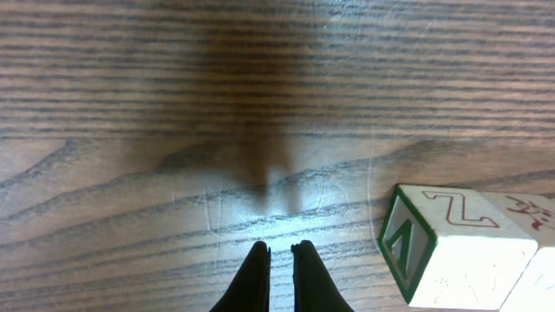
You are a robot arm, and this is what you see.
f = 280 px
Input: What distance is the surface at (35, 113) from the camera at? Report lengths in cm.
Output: Around 9.1 centimeters
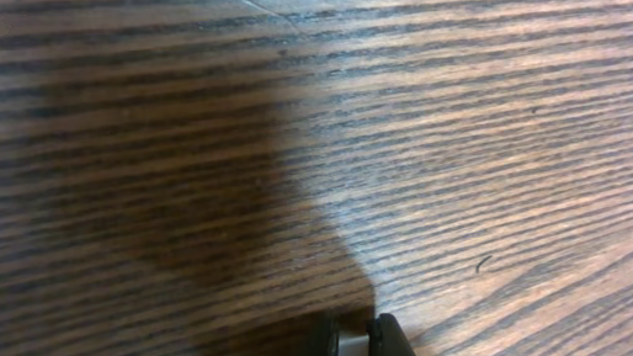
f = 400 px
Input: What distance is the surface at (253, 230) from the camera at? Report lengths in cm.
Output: Around 8.4 centimeters
